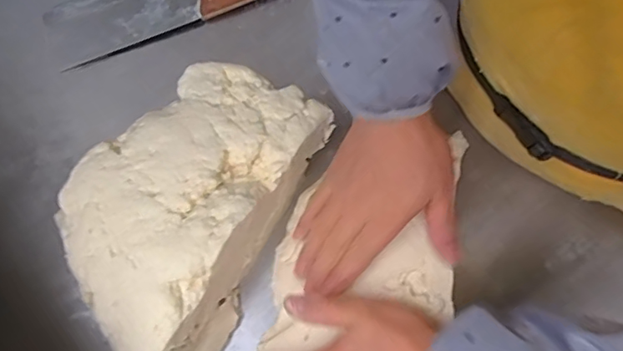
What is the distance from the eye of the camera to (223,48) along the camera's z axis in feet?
1.962

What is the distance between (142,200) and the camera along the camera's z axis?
0.427 metres

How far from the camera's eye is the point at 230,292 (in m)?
0.493

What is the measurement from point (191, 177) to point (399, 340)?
21.1 cm

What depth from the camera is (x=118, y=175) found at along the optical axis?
1.441 ft

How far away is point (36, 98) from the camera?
57.3 centimetres

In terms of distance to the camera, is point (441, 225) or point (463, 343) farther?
point (441, 225)

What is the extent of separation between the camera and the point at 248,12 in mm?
610

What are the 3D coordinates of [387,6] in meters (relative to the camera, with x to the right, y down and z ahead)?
(0.052, -0.118, 0.367)

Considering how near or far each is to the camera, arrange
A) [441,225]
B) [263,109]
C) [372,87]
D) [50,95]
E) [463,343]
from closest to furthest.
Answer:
[463,343]
[372,87]
[441,225]
[263,109]
[50,95]

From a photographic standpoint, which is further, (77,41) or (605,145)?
(77,41)

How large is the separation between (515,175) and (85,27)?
0.522m

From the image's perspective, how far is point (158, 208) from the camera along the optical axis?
424mm

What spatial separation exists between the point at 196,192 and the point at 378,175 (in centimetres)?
15.3

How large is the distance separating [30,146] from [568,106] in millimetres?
521

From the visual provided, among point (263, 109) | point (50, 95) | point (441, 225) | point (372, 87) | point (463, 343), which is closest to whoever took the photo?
point (463, 343)

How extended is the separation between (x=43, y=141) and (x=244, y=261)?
276 millimetres

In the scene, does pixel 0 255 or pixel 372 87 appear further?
pixel 0 255

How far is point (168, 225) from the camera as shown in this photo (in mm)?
418

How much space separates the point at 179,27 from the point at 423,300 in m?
0.403

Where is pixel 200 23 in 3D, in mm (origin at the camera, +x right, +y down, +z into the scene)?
(-132, -179, 598)

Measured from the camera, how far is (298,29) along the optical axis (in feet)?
1.956

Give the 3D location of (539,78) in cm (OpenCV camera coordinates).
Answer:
(13.6, -5.8, 32.5)
